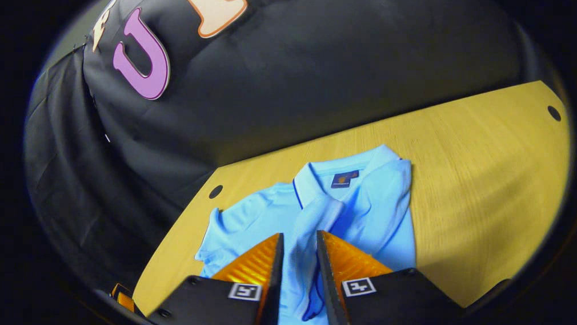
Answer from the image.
Q1. Which is the closer of the two, the spot at pixel (x=240, y=68) or the spot at pixel (x=341, y=27)?
A1. the spot at pixel (x=341, y=27)

Q2. Range to the spot at pixel (x=309, y=25) (mm)?
A2. around 213 mm

Q3. What is the depth separation between the spot at pixel (x=244, y=231) and the spot at pixel (x=240, y=189), the farther of the two (mm)?
A3. around 119 mm

Q4. Looking at this photo, what's the depth of the spot at pixel (x=249, y=94) (mm)?
A4. around 339 mm

Q5. Tell me how far into the scene the spot at pixel (x=363, y=249) sits, measured from the camera. Give it in mm.
A5. around 157 mm

Q6. How far is the spot at pixel (x=309, y=25) from the spot at pixel (x=363, y=249) (mm)?
A6. around 357 mm

